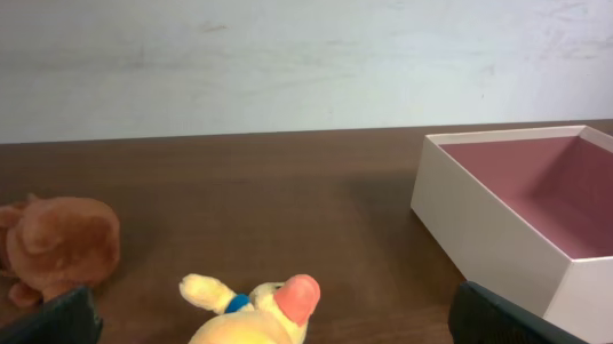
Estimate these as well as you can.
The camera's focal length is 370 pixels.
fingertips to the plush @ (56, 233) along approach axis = 0.166 m
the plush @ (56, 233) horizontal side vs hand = left
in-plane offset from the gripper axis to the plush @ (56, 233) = 0.173 m left / 0.098 m down
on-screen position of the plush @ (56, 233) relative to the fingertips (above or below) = above
